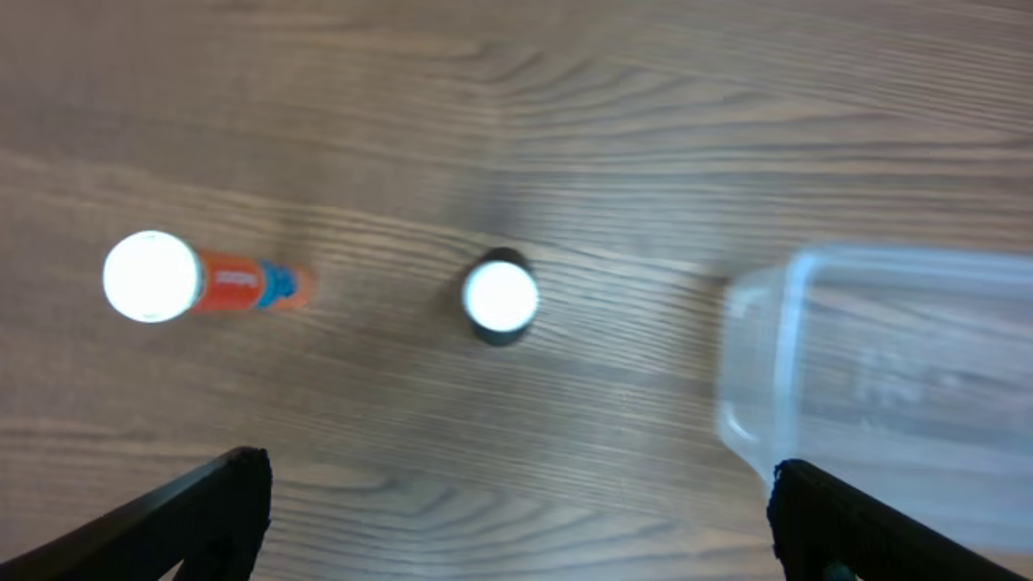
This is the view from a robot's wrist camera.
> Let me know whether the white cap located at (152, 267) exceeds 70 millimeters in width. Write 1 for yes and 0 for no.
0
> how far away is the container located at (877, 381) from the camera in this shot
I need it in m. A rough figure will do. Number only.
0.33
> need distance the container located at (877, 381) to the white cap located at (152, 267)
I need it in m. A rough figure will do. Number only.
0.40
